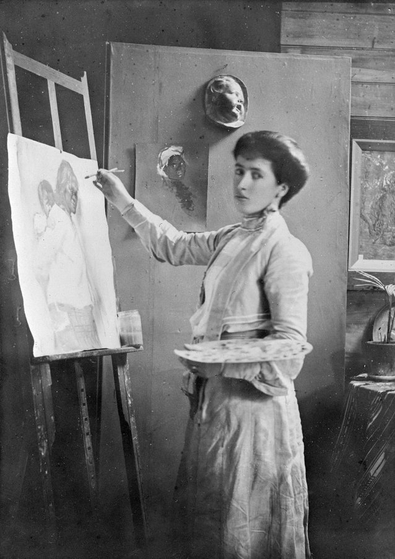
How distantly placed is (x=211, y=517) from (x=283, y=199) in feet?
3.59

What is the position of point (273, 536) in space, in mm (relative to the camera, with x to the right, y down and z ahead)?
(250, 839, 1641)

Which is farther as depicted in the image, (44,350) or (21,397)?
(21,397)

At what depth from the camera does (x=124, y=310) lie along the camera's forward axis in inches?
68.6

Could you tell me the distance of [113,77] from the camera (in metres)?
1.73

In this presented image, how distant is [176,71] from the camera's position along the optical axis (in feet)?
5.70

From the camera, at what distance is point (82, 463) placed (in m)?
1.72

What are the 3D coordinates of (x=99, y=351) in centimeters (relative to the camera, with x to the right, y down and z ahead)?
(-30, 22, 156)

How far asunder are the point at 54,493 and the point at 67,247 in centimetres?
85

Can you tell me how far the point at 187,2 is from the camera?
1746 millimetres

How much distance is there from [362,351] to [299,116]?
873mm

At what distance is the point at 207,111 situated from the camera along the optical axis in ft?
5.70

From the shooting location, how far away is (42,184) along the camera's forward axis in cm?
150

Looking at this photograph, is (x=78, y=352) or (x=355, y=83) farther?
(x=355, y=83)

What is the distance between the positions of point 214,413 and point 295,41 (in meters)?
1.33

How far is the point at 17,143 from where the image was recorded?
1.42 metres

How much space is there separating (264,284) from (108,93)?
0.85 meters

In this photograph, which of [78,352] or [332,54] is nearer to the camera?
[78,352]

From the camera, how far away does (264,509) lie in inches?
64.3

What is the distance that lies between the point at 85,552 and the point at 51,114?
147 cm

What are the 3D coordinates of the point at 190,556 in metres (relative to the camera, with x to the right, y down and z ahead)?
(-0.02, 0.95, 1.73)
